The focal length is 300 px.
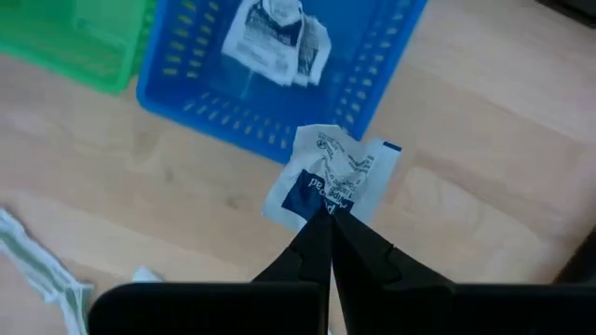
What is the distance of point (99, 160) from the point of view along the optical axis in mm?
215

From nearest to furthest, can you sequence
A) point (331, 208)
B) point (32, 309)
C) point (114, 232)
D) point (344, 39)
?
point (331, 208), point (344, 39), point (114, 232), point (32, 309)

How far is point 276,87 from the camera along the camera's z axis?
197mm

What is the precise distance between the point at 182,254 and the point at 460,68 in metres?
0.243

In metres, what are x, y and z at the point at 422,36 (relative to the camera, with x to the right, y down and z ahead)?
(0.079, -0.085, 0.191)

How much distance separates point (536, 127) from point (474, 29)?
8.2 centimetres

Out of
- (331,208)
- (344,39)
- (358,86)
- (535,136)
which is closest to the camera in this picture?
(331,208)

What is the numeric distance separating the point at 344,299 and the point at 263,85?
14.9 cm

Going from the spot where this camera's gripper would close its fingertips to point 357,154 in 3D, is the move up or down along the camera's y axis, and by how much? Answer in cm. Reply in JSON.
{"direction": "up", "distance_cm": 2.4}

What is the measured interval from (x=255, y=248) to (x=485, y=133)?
0.188 metres

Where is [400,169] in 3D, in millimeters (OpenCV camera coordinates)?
(74, 0, 217)

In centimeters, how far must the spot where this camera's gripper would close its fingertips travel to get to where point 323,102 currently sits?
11.0

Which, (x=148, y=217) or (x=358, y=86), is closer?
(x=358, y=86)

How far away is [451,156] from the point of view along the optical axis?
8.43 inches

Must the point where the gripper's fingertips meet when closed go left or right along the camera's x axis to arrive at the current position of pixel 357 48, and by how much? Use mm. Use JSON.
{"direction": "right", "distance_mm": 26}

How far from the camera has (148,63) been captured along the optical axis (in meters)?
0.141

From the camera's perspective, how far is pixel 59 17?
0.187 m

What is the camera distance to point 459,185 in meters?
0.220

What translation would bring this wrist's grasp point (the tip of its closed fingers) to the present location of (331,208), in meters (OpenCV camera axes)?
(0.001, -0.005, -0.005)

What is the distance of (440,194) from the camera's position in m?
0.222

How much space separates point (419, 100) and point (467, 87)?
0.105 ft

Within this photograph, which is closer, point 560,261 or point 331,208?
point 331,208

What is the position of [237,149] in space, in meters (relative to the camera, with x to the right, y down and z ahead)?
(-0.043, -0.015, 0.213)

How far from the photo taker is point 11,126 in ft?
0.683

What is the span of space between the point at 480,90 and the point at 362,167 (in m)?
0.146

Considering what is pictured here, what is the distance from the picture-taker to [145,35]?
0.144m
